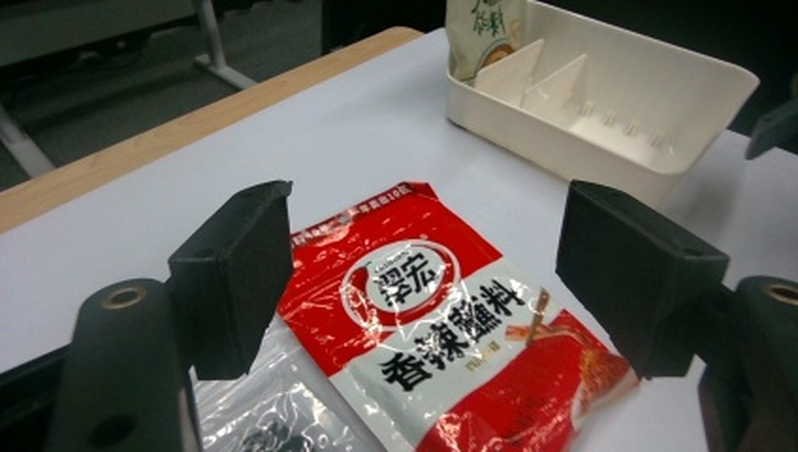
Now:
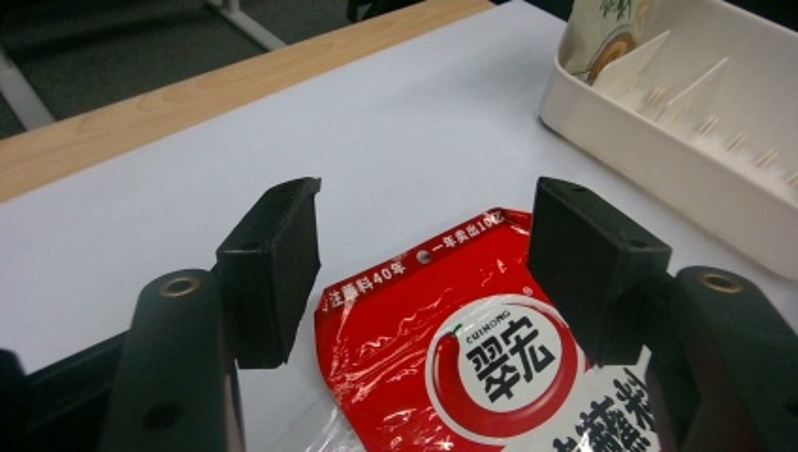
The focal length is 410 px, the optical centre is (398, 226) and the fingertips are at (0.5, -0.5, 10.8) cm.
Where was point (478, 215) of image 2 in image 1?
[390, 188]
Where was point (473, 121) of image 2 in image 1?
[394, 125]
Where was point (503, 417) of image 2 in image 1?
[397, 314]
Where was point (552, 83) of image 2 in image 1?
[448, 89]
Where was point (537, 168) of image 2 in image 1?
[444, 154]
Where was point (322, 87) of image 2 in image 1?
[276, 113]
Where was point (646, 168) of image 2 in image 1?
[524, 143]
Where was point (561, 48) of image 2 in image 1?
[449, 62]
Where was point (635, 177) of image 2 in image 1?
[520, 152]
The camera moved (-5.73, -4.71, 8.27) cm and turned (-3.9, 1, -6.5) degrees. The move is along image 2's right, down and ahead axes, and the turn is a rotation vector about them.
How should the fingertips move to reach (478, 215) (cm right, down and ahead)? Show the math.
Match in image 1: (390, 188)
Lens distortion: small
With the camera's turn undone = (390, 188) rotated by (3.9, -1, 6.5) degrees = (389, 159)
Parallax in x = 389 - 478 = -89 px
Pixels from centre = 389 - 398 = -9 px
Depth = (focal length * move right - pixels from centre * move ahead) / parallax = (410 * (-5.73) - (-9) * 8.27) / (-89) = (-2349.3 - (-74.43)) / (-89) = -2274.87 / (-89) = 25.6 cm
Right of the camera = (x - centre x) * depth / focal length = (478 - 398) * 25.6 / 410 = 5.0 cm
Down from the camera = (y - centre y) * depth / focal length = (215 - 226) * 25.6 / 410 = -0.7 cm
Offset = (right, down, depth) - fingertips = (5.0, -0.7, 25.6) - (0.5, -0.5, 10.8) = (4.5, -0.2, 14.8) cm
If I closed now, would that point be between the fingertips? no
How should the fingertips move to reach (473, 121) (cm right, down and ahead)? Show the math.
Match in image 1: (394, 125)
Lens distortion: small
With the camera's turn undone = (394, 125) rotated by (3.9, -1, 6.5) degrees = (400, 95)
Parallax in x = 400 - 473 = -73 px
Pixels from centre = 400 - 398 = 2 px
Depth = (focal length * move right - pixels from centre * move ahead) / parallax = (410 * (-5.73) - 2 * 8.27) / (-73) = (-2349.3 - 16.54) / (-73) = -2365.84 / (-73) = 32.4 cm
Right of the camera = (x - centre x) * depth / focal length = (473 - 398) * 32.4 / 410 = 5.9 cm
Down from the camera = (y - centre y) * depth / focal length = (121 - 226) * 32.4 / 410 = -8.3 cm
Offset = (right, down, depth) - fingertips = (5.9, -8.3, 32.4) - (0.5, -0.5, 10.8) = (5.4, -7.8, 21.6) cm
If I closed now, would that point be between the fingertips? no
